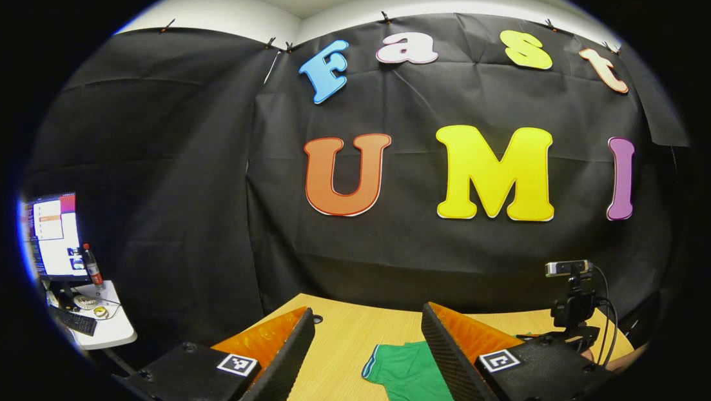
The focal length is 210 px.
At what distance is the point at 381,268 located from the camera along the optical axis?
22.04 inches

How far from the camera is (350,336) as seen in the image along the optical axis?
40.8cm

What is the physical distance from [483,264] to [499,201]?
7.84 inches

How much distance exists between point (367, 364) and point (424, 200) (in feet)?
1.557

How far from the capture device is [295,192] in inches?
26.04

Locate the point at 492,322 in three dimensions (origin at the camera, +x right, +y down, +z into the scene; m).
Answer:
(0.366, 0.373, 0.374)

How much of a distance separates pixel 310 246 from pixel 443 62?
805 mm

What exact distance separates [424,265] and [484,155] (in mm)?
377

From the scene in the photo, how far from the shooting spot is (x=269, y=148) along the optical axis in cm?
67.2

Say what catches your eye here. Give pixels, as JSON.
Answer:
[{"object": "keyboard", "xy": [74, 320]}, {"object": "bottle", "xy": [92, 265]}, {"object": "black stand", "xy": [570, 301]}, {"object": "white side table", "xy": [113, 333]}, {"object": "lit monitor", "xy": [51, 236]}]

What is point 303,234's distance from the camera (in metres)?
0.645

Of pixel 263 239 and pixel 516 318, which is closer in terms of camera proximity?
pixel 516 318

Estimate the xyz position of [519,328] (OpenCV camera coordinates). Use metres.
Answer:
(0.437, 0.386, 0.314)

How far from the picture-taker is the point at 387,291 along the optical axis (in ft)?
1.838

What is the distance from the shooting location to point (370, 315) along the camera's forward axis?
0.519m

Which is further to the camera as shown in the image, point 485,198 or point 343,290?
point 343,290

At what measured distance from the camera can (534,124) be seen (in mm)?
390
